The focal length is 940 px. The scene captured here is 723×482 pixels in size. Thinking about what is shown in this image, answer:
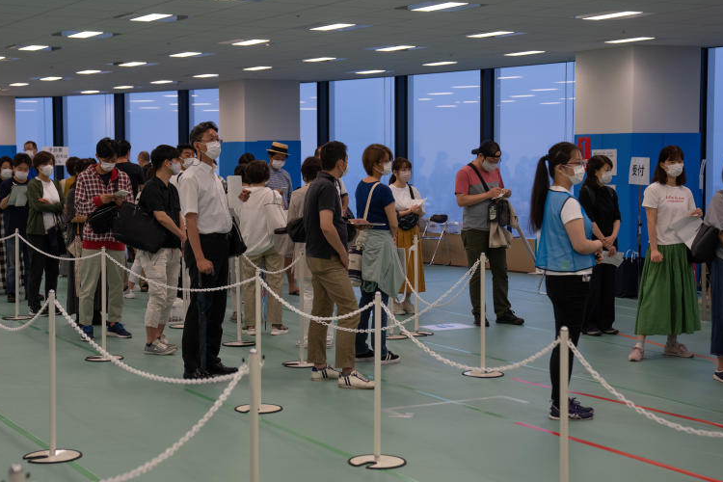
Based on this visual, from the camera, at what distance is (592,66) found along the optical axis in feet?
47.5

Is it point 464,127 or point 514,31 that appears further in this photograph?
point 464,127

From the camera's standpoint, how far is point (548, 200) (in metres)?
5.80

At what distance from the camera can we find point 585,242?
5.61 metres

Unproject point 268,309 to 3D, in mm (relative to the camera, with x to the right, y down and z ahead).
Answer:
(-921, 682, 9338)

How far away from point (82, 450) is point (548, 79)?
43.0ft

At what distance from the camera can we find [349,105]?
2076 centimetres

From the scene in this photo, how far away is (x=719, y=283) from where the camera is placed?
702 centimetres

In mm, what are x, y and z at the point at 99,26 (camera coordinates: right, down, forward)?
(-3323, -2723, 11889)

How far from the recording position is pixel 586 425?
5.90 m

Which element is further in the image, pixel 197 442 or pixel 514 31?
pixel 514 31

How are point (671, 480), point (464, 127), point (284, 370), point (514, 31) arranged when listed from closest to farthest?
point (671, 480) < point (284, 370) < point (514, 31) < point (464, 127)

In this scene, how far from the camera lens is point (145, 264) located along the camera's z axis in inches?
316

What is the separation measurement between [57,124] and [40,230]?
56.3 feet

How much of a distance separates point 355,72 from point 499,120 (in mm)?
3063

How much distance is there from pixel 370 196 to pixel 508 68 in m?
10.8

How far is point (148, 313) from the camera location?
7904 mm

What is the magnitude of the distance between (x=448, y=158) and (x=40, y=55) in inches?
309

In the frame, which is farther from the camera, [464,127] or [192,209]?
[464,127]

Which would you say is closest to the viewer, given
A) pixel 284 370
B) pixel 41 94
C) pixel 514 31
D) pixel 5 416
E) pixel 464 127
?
pixel 5 416

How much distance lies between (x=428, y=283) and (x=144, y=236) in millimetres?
6303

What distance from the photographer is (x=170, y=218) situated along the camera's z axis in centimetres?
777

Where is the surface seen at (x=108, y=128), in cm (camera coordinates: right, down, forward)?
(-678, -301, 2514)
